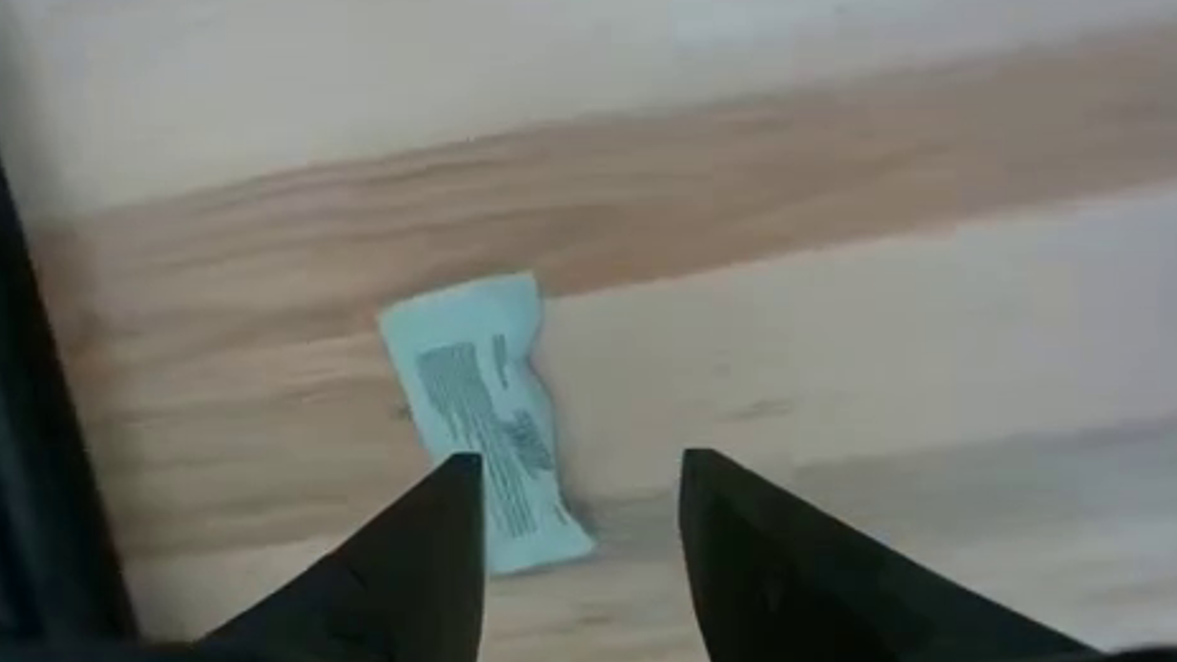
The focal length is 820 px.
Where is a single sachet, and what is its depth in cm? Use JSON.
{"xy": [490, 419], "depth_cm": 17.2}
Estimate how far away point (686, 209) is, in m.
0.160
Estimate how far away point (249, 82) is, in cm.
16.5
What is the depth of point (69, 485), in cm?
18.2
